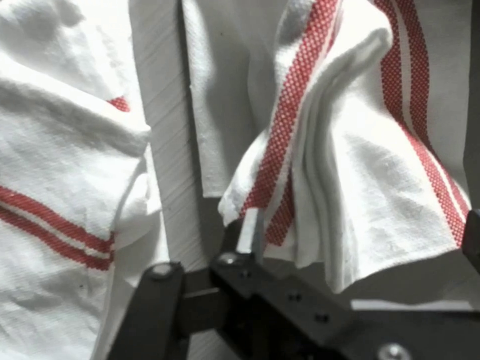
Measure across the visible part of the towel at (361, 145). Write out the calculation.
True size ≈ 15.8 cm
Opposite edges: (198, 145), (463, 145)
Size in the image = 463 - 198 = 265 px
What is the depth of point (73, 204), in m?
0.207
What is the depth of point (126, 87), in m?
0.206
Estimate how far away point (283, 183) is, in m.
0.164
